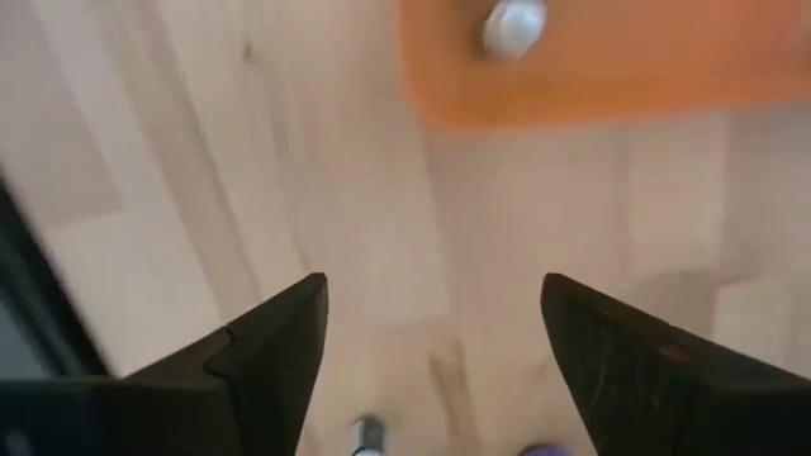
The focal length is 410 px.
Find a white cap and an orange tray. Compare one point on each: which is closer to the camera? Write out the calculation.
White cap: at (516, 20), depth: about 13.5 cm
Orange tray: at (631, 57), depth: about 17.6 cm
Compare the depths: 13.5 < 17.6
Closer to the camera: white cap
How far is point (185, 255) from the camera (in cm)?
19.6
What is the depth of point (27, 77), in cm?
16.7
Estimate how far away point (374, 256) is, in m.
0.20
